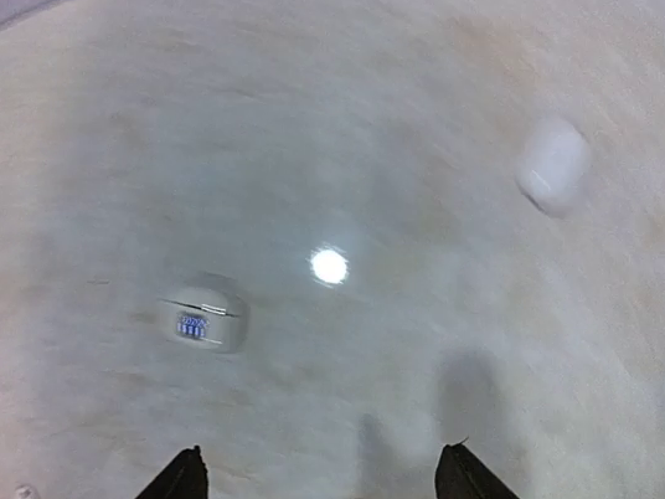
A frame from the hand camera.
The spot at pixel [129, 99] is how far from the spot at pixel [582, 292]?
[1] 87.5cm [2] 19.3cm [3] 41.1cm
3
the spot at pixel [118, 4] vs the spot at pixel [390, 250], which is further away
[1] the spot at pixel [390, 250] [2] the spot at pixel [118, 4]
2
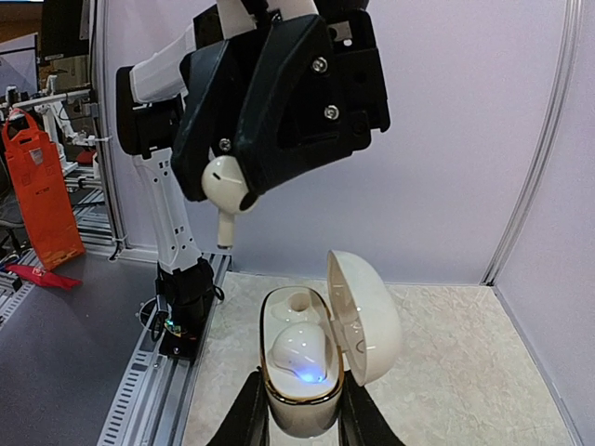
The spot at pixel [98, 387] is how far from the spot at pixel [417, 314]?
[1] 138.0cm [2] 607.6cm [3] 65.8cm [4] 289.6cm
3
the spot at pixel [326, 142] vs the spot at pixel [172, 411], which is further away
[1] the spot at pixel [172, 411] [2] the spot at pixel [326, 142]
1
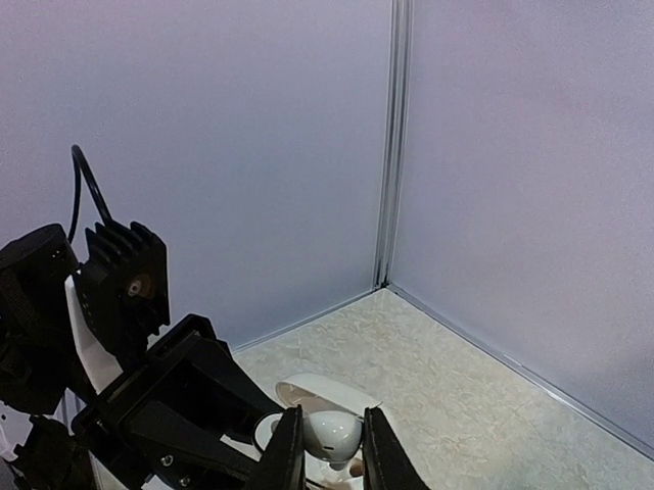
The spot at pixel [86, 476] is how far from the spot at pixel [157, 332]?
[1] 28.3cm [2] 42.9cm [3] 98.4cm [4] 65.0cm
2
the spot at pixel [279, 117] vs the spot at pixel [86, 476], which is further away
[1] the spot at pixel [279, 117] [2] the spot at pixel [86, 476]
1
